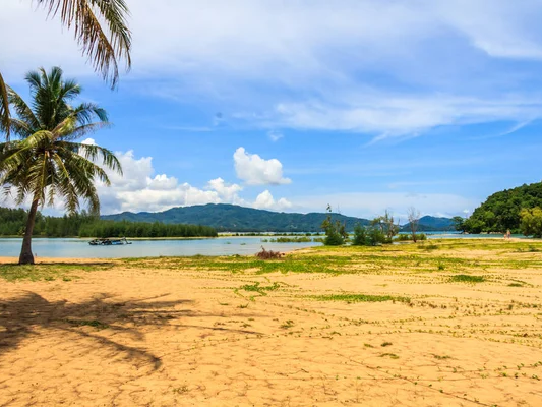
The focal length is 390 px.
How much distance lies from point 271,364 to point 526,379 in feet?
11.6

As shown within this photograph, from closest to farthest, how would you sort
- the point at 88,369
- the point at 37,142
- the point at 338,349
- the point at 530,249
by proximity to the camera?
the point at 88,369, the point at 338,349, the point at 37,142, the point at 530,249

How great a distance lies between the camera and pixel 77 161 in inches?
836

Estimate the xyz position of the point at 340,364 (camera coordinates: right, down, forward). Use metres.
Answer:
(1.04, 2.42, 5.82)

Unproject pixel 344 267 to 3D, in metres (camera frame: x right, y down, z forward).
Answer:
(4.32, 3.74, 22.83)

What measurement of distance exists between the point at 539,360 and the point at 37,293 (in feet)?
39.8

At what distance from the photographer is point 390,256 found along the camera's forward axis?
31.9 meters

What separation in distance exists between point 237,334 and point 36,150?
18150 millimetres

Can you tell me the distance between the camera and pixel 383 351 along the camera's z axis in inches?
256

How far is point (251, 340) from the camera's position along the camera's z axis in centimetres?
714

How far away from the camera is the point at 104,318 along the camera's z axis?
854cm

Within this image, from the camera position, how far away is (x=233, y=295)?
12.1 metres

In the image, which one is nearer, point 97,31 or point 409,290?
point 97,31

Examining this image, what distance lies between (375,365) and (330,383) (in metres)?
1.03

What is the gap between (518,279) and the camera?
16.1 meters

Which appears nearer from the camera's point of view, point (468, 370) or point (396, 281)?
point (468, 370)

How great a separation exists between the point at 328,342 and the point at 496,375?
268 cm

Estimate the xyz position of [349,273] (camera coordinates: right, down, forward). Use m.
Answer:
(3.88, 3.45, 19.19)

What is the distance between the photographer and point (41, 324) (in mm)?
7780

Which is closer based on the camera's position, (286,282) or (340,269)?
(286,282)

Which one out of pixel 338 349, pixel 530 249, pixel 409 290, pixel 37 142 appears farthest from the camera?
pixel 530 249

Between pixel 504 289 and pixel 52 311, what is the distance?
13.8 meters

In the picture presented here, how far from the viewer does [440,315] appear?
30.5 ft
